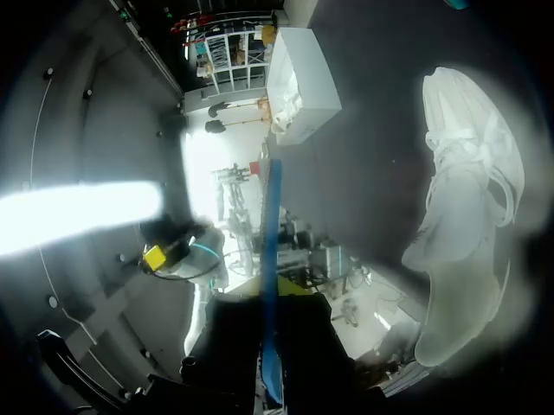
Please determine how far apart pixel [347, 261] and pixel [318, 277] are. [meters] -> 0.446 meters
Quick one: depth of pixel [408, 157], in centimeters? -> 21.1 centimeters
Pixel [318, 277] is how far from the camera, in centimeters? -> 211.8 centimeters
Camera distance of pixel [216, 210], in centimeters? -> 164.3 centimeters
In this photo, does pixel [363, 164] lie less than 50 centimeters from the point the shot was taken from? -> yes
